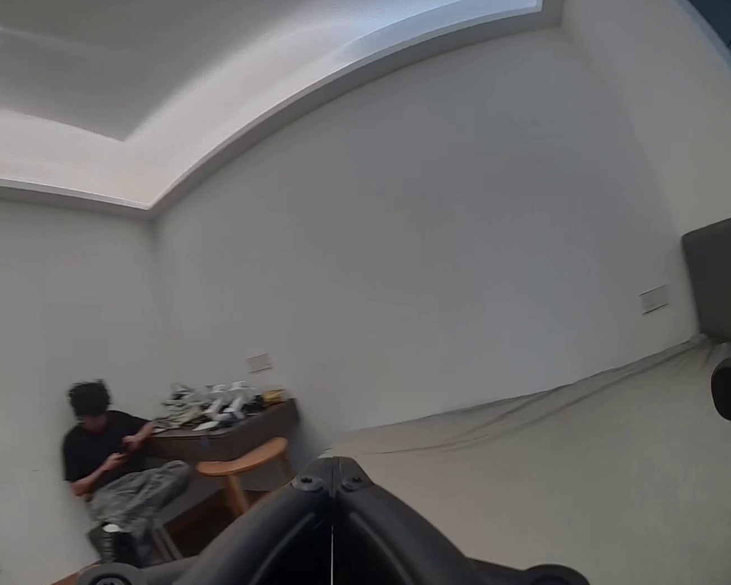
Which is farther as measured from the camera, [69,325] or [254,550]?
[69,325]

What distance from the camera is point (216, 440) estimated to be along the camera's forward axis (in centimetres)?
118.0

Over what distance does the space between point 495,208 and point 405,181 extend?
45.9 cm

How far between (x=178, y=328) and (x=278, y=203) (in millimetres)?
1206

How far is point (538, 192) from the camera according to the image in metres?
1.339

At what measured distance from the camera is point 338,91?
1626 mm

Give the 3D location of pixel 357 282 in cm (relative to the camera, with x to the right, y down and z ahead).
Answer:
(-4.0, -5.0, 161.3)

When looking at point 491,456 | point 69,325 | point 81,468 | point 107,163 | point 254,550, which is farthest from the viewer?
point 107,163

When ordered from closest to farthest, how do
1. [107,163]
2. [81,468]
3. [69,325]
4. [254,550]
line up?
1. [254,550]
2. [81,468]
3. [69,325]
4. [107,163]

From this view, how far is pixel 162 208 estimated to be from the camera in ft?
6.815

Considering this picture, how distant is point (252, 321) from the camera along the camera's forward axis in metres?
1.826

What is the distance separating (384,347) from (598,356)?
1.060m

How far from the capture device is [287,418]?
5.277 feet

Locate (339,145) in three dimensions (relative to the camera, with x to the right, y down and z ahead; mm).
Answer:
(-130, -829, 1666)

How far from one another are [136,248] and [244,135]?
1195mm

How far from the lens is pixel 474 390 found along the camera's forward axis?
1410 millimetres

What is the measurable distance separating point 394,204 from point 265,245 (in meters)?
0.790

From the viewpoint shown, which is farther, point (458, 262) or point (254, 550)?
point (458, 262)

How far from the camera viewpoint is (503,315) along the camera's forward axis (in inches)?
54.40

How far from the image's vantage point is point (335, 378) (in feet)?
5.394

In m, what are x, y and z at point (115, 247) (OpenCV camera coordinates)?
(-1.775, -0.375, 1.798)

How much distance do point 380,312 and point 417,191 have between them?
0.632m

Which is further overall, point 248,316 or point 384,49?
point 248,316
